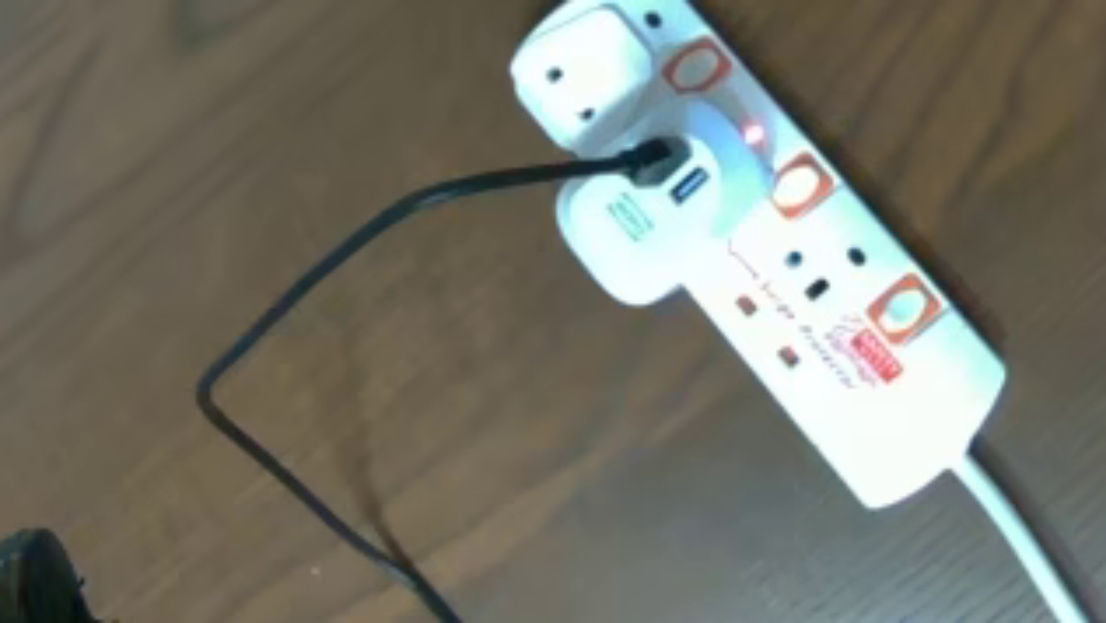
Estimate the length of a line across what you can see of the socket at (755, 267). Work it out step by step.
Actual size ≈ 20.5 cm
Edges: (542, 26), (938, 474)
Size in the image = √((938 − 542)² + (474 − 26)²) = 598 px
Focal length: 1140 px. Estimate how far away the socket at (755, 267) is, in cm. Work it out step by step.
Depth = focal length × actual size / size in the image = 1140 × 20.5 / 598 = 39.1 cm
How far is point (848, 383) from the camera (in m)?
0.38
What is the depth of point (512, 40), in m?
0.45
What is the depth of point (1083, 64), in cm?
38.9
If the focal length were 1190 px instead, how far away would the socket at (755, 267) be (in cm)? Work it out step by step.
Depth = focal length × actual size / size in the image = 1190 × 20.5 / 598 = 40.8 cm
